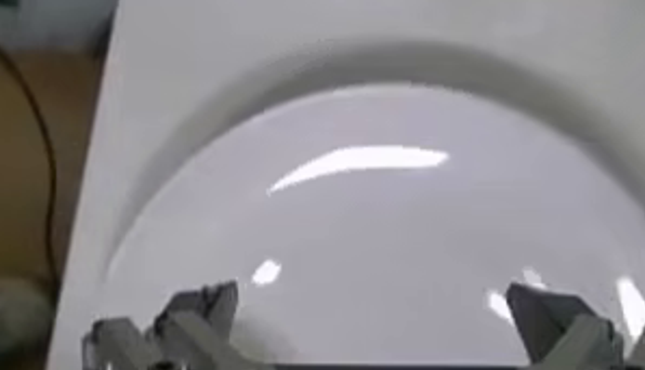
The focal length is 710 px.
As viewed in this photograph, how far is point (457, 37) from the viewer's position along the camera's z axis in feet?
1.21

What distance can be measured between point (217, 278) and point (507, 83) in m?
0.18

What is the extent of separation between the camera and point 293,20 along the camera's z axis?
0.37 m

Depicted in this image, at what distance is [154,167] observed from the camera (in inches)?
15.26

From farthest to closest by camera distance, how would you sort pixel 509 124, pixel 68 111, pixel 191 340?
pixel 68 111, pixel 509 124, pixel 191 340

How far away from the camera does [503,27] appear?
1.199 feet

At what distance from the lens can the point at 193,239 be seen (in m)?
0.37

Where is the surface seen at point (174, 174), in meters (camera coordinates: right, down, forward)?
(-0.080, -0.006, 0.387)

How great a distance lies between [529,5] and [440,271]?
14.7 centimetres

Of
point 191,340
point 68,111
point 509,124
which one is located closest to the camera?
point 191,340

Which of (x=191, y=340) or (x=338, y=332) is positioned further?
(x=338, y=332)

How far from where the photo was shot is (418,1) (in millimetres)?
368

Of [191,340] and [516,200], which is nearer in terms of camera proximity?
[191,340]

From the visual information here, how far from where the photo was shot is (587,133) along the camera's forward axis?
0.37 meters

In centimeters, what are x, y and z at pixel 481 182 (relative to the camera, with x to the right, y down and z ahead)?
(8.2, -0.2, 36.1)

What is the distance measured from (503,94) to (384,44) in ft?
0.22

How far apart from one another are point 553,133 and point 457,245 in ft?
0.25

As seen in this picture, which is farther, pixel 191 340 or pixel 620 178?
pixel 620 178

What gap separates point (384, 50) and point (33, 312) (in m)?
1.01

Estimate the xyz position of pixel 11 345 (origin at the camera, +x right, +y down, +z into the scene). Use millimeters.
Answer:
(-514, 263, 1209)

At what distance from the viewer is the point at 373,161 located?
362mm

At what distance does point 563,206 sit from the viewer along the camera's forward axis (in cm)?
35.9

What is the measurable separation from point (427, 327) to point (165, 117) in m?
0.18
